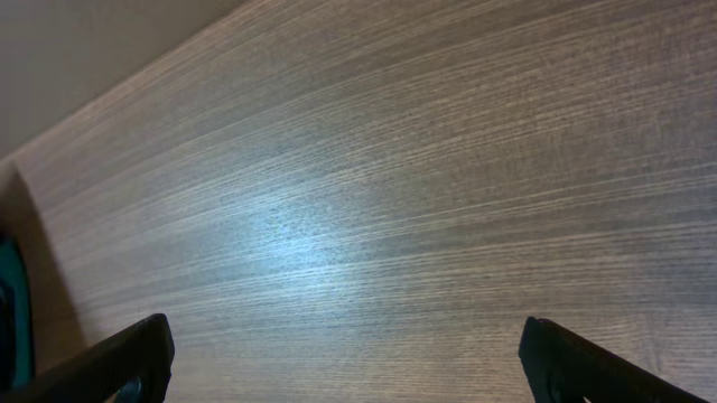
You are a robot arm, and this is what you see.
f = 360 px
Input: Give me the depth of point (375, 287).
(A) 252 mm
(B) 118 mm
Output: A
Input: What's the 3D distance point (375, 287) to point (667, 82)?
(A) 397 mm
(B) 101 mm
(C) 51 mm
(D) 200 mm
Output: D
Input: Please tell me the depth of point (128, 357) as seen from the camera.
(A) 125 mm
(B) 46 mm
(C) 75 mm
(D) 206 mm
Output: C
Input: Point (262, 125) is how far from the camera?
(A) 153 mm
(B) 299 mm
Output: B
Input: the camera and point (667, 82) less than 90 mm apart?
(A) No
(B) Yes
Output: A
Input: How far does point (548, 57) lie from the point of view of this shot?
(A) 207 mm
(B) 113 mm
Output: A
